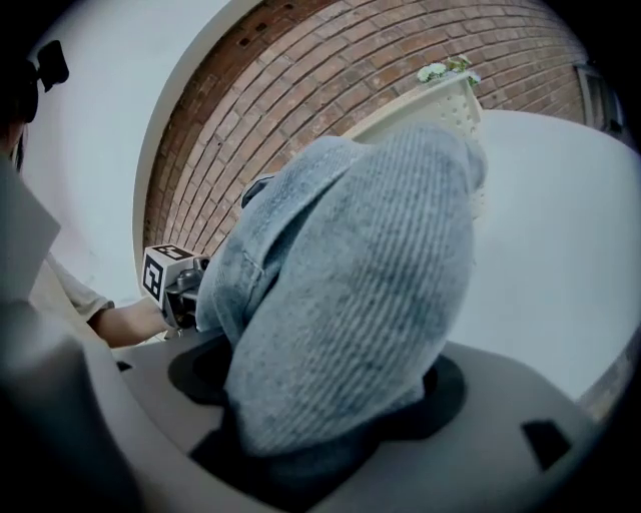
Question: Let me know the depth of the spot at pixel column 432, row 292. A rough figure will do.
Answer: 52 millimeters

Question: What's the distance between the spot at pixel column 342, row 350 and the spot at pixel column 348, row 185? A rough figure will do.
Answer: 76 millimeters

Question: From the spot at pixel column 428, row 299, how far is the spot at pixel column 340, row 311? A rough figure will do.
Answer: 37 millimeters

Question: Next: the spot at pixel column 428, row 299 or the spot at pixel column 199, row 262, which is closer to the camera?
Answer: The spot at pixel column 428, row 299

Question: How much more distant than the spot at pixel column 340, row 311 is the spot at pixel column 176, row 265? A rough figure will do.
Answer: 103 millimeters

